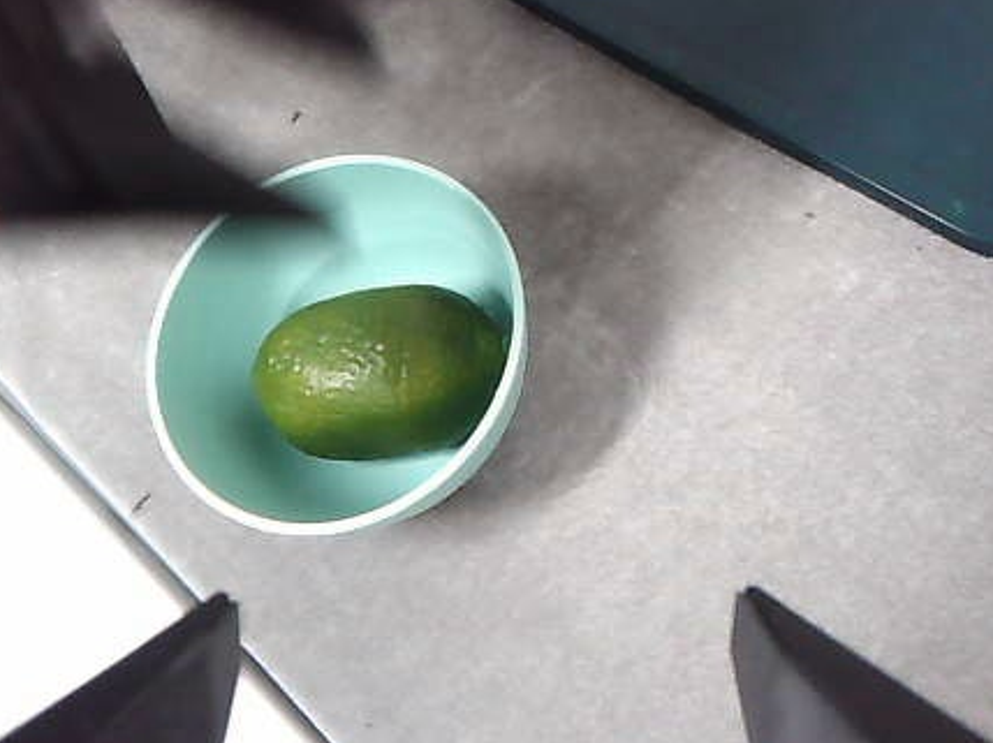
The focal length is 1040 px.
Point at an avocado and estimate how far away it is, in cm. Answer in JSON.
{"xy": [378, 371], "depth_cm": 30.6}
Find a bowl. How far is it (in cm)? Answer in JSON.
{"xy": [200, 403], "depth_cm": 32.9}
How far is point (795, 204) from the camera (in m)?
0.338
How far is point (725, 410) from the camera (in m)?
0.324
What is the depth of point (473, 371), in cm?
30.8
